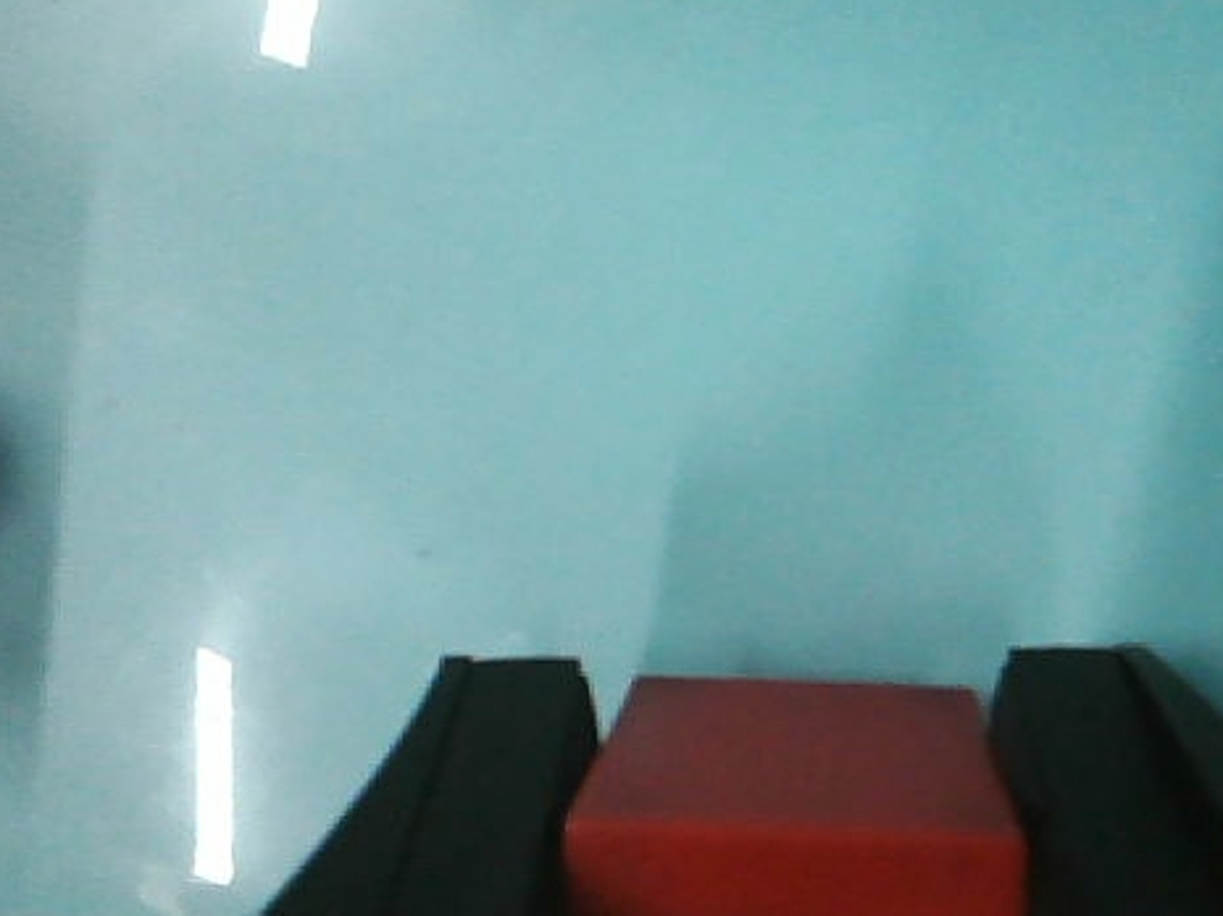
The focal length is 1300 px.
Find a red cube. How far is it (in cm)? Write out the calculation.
Pixel: (798, 851)
Edges: (569, 871), (1024, 871)
Size in the image = 1024 − 569 = 455 px
Real size ≈ 3.2 cm
Depth = focal length × real size ÷ size in the image = 1300 × 3.2 ÷ 455 = 9.1 cm
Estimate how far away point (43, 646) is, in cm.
15.5
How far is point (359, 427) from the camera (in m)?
0.146
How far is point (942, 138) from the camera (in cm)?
13.3
